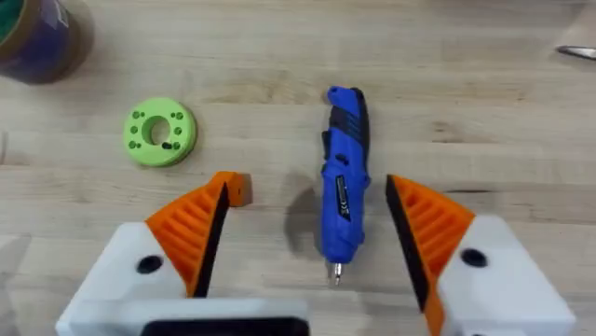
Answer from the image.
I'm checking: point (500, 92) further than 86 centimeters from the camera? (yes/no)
No

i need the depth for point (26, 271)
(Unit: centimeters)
43.4 centimeters

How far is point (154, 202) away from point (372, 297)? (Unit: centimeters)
29.3 centimeters

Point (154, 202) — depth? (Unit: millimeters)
433 millimeters

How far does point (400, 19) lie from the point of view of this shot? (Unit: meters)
0.439 meters

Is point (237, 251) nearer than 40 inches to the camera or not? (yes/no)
Yes

